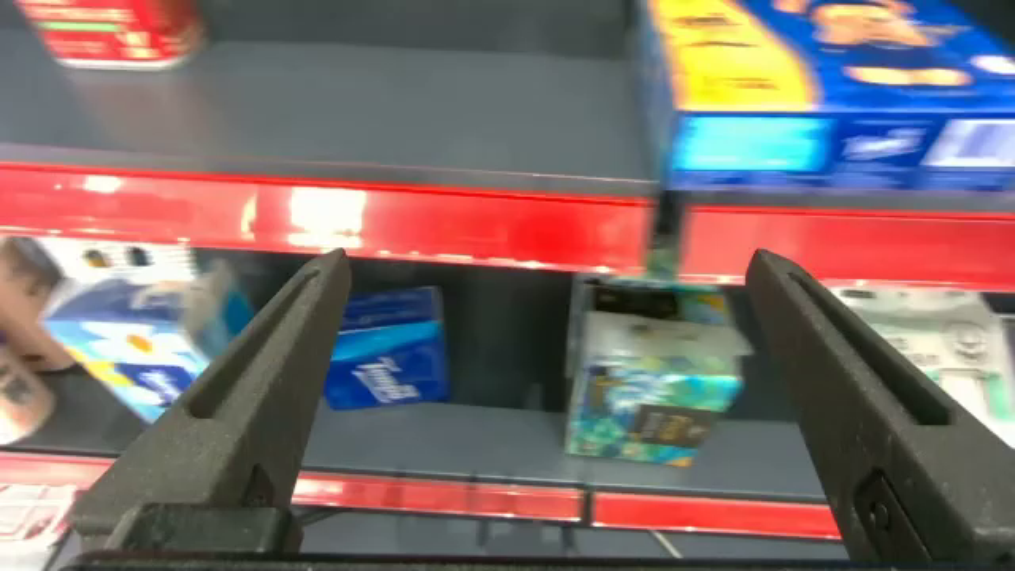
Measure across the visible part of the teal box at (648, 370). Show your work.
Real size: about 14.2 cm
Edge pixels: (574, 367), (743, 376)
Apparent size = sqrt((743 - 574)^2 + (376 - 367)^2) = 169 px
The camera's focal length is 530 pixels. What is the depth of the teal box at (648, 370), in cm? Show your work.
Depth = focal length * real size / apparent size = 530 * 14.2 / 169 = 44.5 cm
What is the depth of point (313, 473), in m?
0.582
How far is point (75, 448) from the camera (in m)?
0.600
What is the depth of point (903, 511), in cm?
7.6
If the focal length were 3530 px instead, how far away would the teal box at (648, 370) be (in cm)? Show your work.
Depth = focal length * real size / apparent size = 3530 * 14.2 / 169 = 296.6 cm
